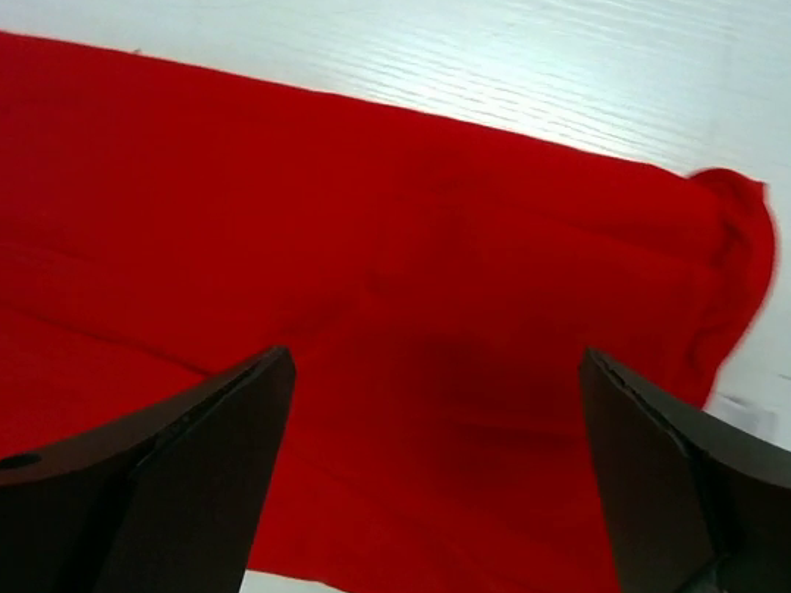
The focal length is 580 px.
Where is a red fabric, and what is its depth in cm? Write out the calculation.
Pixel: (190, 219)
Opposite edges: (298, 575), (389, 107)
Size in the image = √((389 − 298)² + (575 − 107)²) = 477 px
Physical size ≈ 24.5 cm
Distance = focal length × physical size ÷ size in the image = 580 × 24.5 ÷ 477 = 29.8 cm
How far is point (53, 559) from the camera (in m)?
0.061
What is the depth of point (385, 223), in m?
0.272
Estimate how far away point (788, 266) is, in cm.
26.2
